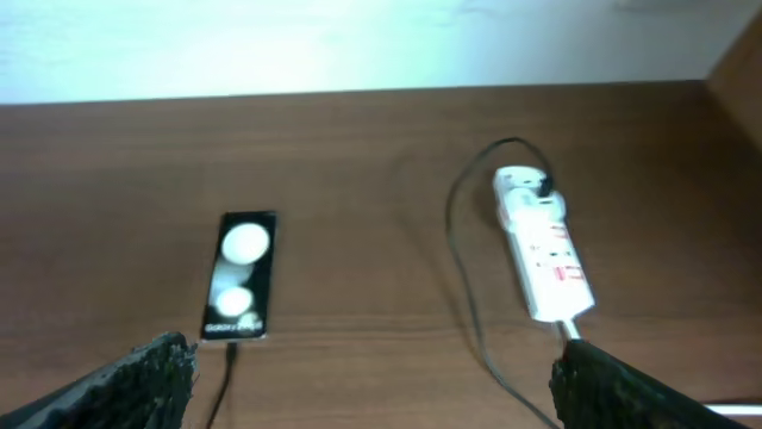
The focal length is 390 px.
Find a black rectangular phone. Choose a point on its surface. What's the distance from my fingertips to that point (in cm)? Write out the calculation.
Where the fingertips would meet: at (376, 355), depth ≈ 9.5 cm
Black rectangular phone: at (242, 269), depth ≈ 45.4 cm
Forward = object depth - fingertip depth = 45.4 - 9.5 = 35.9 cm
Right of the fingertips ≈ -15.9 cm
Down from the fingertips ≈ 3.1 cm
Total distance = √(forward² + right² + down²) = √(35.9² + (-15.9)² + 3.1²) = 39.4 cm
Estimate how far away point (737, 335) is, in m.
0.428
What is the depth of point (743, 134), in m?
0.619
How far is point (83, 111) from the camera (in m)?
0.614
